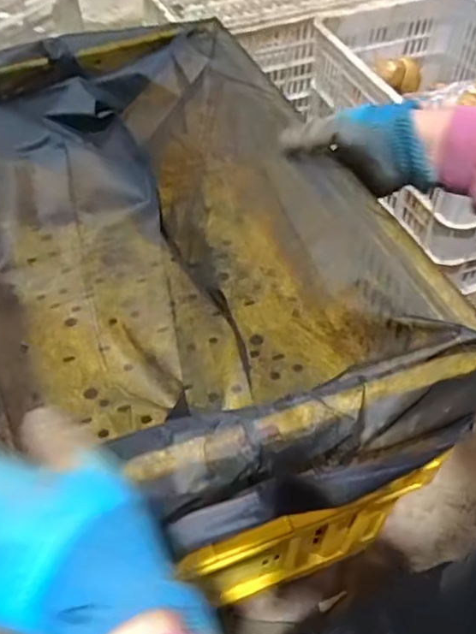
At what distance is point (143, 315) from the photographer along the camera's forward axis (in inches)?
29.36

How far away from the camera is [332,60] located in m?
1.124

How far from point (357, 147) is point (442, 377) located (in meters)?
0.235

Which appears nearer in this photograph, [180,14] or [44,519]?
[44,519]

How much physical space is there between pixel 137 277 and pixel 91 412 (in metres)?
0.236

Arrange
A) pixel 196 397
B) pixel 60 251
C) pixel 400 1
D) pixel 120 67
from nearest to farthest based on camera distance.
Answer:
pixel 196 397
pixel 120 67
pixel 60 251
pixel 400 1

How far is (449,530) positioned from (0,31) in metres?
0.980

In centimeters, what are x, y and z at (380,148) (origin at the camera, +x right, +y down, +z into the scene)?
(12.6, -14.7, 51.9)

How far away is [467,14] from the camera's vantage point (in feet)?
3.926

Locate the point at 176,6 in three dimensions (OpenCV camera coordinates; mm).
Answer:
(-127, -643, 1242)

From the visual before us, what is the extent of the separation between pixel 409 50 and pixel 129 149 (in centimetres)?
84.9

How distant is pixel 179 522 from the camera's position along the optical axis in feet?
1.273

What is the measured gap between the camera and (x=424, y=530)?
800mm

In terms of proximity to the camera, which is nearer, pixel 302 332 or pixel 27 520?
pixel 27 520

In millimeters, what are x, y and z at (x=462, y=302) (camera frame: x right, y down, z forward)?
(177, -10, 457)

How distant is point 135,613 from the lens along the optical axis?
0.805ft

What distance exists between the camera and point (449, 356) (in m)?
0.421

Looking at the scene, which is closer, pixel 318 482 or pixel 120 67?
pixel 318 482

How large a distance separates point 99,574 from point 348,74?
1.026 m

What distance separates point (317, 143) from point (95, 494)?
0.392 meters

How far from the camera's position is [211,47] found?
2.476ft

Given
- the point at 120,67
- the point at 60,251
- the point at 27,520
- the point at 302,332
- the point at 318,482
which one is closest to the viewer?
the point at 27,520

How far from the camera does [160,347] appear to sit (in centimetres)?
70.9
